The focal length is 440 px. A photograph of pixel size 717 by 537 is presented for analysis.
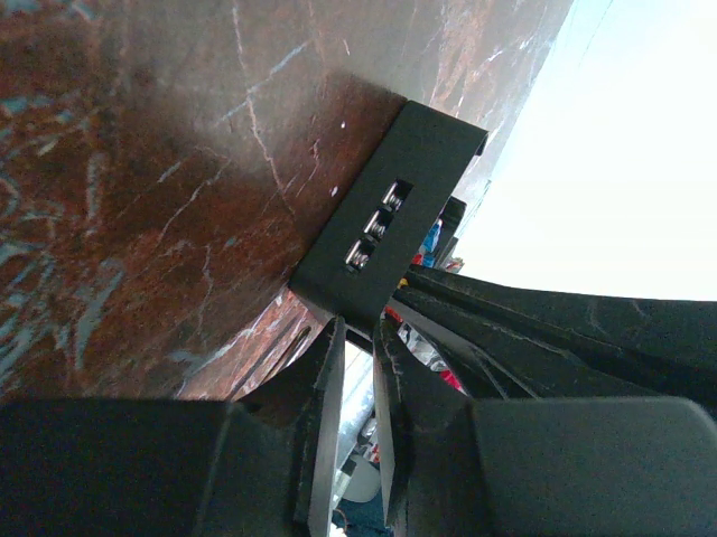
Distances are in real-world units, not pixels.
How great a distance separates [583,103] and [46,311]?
0.711 m

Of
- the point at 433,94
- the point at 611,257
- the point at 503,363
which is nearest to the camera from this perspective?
the point at 503,363

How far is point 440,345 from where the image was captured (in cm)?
15.8

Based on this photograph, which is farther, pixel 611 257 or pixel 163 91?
pixel 611 257

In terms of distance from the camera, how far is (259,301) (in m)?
0.135

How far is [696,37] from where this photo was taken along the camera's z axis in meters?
0.539

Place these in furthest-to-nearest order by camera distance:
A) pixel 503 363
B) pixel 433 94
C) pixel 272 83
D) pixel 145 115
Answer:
pixel 433 94 > pixel 503 363 > pixel 272 83 > pixel 145 115

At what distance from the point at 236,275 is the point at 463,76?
6.83 inches

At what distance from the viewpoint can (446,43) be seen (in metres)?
0.174

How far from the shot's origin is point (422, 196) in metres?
0.153

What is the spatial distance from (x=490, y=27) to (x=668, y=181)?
55.9 cm

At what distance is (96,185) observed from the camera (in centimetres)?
6.3

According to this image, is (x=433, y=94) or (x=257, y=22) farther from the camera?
(x=433, y=94)

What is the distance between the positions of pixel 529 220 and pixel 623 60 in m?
0.269

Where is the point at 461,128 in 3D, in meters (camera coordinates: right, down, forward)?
(0.037, -0.052, 0.159)

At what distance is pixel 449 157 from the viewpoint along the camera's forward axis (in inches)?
6.17

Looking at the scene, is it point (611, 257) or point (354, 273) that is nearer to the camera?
point (354, 273)

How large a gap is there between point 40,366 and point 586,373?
12.1 centimetres

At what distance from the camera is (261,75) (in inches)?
3.29

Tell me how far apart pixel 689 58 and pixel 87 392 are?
28.55 inches

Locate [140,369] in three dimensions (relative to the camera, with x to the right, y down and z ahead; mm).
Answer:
(-48, 22, 96)

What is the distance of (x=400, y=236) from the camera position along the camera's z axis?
148mm

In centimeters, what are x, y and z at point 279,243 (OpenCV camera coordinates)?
(-2.3, -0.8, 12.7)
